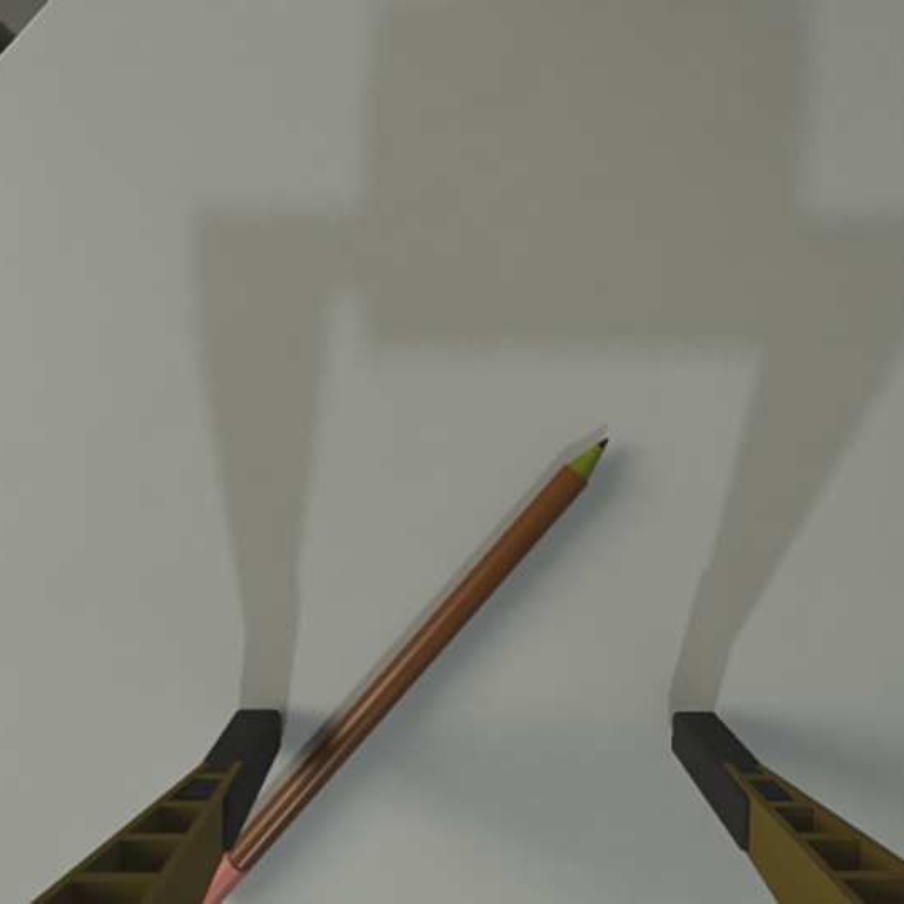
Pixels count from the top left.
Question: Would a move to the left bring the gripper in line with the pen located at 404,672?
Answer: Yes.

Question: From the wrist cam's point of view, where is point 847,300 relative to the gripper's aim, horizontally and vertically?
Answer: 0.087 meters right and 0.099 meters up.

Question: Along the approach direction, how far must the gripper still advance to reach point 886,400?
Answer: 0.006 meters.

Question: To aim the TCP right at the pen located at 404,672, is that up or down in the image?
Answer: Up.

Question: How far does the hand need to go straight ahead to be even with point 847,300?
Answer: 0.006 meters.

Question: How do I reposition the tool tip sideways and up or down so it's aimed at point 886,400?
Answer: 0.097 meters right and 0.075 meters up.

